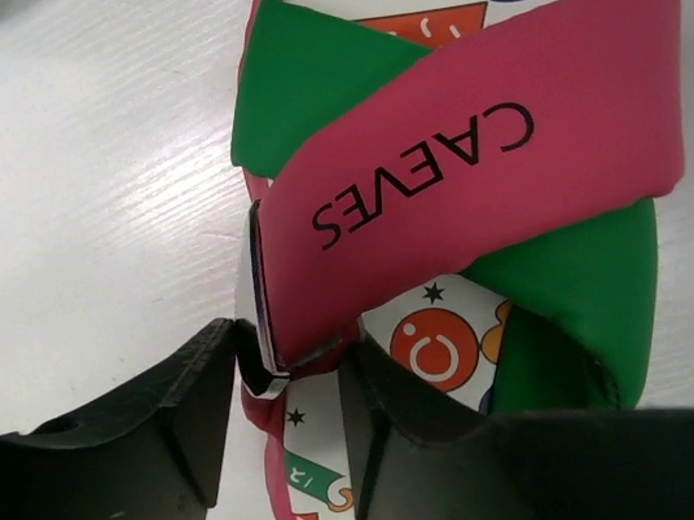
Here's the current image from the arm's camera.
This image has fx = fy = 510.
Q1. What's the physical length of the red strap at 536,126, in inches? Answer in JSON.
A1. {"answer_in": 4}

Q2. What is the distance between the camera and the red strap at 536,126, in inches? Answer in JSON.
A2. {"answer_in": 4}

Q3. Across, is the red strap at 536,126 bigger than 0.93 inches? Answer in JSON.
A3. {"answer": true}

